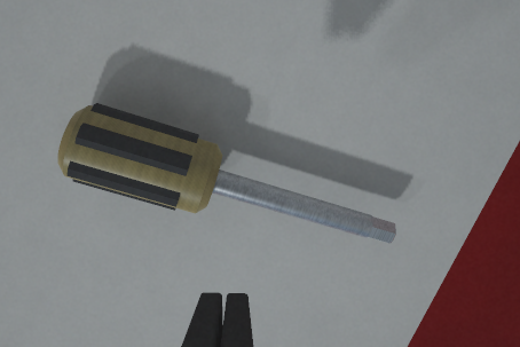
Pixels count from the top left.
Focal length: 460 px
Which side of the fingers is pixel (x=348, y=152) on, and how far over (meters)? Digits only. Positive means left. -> -0.041
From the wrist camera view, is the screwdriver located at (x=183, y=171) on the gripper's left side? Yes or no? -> yes
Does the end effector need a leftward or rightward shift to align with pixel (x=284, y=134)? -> right
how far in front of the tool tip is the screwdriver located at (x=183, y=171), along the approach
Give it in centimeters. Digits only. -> 4.4
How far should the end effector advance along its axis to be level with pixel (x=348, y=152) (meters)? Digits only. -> 0.072
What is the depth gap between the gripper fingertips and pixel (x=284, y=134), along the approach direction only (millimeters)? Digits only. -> 72
